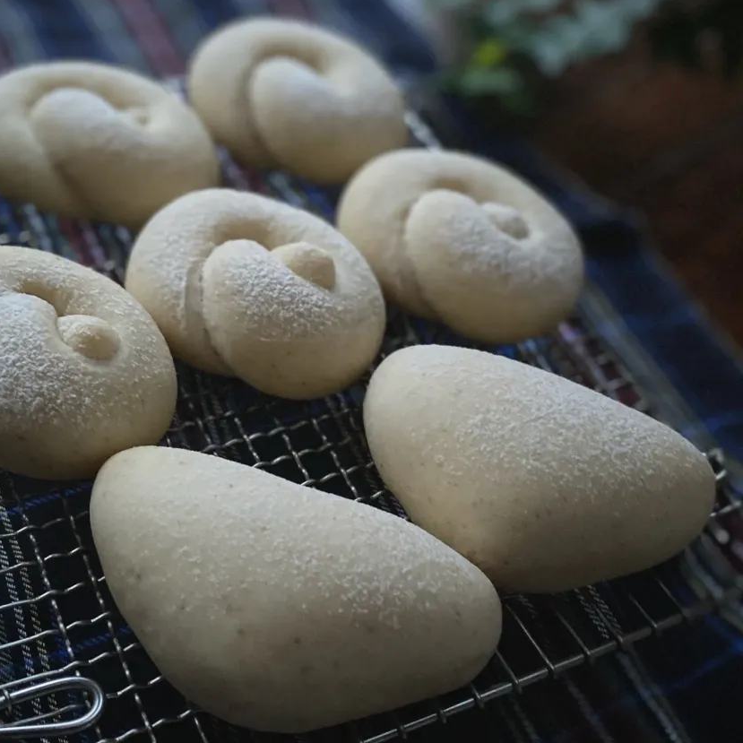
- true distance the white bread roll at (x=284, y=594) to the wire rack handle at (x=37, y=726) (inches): 2.8
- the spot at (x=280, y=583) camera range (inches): 13.4
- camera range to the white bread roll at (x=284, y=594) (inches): 13.4
